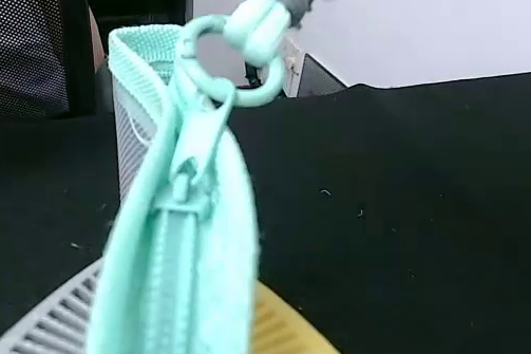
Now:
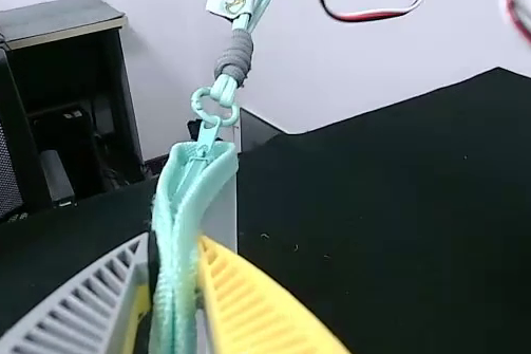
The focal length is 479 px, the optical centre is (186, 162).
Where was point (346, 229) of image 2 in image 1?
[421, 205]
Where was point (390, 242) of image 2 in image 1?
[469, 230]
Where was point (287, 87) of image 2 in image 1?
[364, 38]
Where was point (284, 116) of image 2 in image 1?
[352, 70]
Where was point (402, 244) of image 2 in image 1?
[484, 235]
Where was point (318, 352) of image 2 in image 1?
on the gripper
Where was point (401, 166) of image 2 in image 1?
[496, 147]
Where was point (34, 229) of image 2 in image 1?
[78, 137]
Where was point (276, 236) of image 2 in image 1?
[338, 196]
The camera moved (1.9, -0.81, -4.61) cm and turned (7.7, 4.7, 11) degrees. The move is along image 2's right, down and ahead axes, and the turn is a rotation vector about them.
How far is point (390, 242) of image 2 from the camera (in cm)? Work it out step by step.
In image 1: (469, 230)
Lens distortion: small
Corrected for the turn = (469, 230) rotated by (-7.7, -4.7, -11) degrees = (437, 241)
Disparity in x = 437 − 390 = 47 px
Pixels from centre = 437 − 186 = 251 px
Depth = (focal length × move right − pixels from centre × move ahead) / disparity = (479 × 1.9 − 251 × (-4.61)) / 47 = (910.1 − (-1157.11)) / 47 = 2067.21 / 47 = 44.0 cm
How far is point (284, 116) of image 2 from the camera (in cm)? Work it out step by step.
In image 1: (352, 70)
Lens distortion: small
Corrected for the turn = (352, 70) rotated by (-7.7, -4.7, -11) degrees = (293, 112)
Disparity in x = 293 − 284 = 9 px, too small to triangulate
Depth ≈ 155.2 cm
